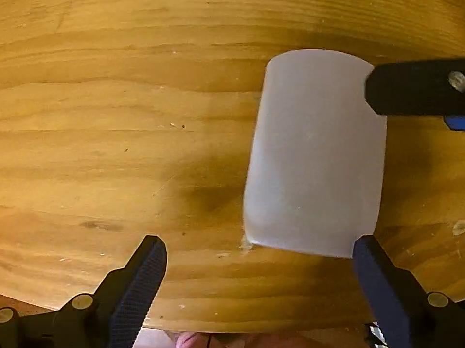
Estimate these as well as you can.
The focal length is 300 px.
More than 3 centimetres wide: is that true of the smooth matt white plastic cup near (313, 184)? yes
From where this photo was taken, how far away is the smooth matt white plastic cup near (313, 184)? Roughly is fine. 12 centimetres
